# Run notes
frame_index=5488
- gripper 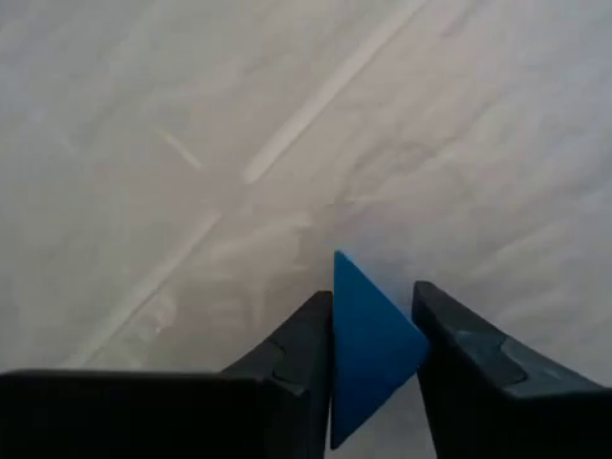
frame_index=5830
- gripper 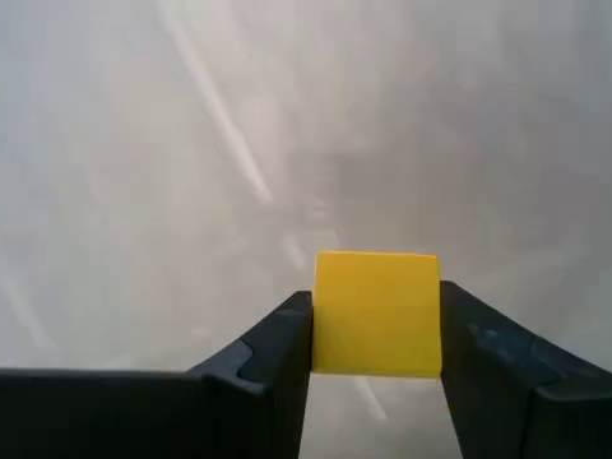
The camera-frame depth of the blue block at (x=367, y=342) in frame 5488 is 0.083 m.
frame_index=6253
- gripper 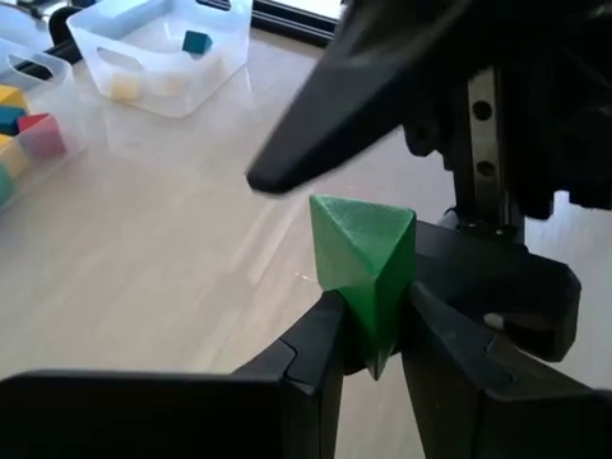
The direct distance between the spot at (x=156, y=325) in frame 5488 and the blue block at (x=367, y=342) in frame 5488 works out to 0.065 m.
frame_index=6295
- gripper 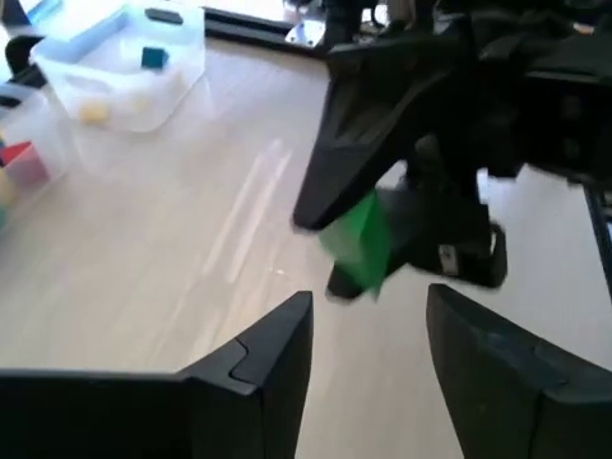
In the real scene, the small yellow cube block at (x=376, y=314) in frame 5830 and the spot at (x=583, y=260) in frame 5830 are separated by 0.094 m, point to point.
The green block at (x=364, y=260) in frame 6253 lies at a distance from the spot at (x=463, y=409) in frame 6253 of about 0.035 m.
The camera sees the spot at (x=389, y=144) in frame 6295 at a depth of 0.135 m.
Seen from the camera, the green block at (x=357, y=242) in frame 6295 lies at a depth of 0.135 m.
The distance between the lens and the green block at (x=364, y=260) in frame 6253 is 0.087 m.
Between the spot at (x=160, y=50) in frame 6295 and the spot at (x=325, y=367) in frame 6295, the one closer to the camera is the spot at (x=325, y=367) in frame 6295.
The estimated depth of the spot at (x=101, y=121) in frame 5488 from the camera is 0.120 m.
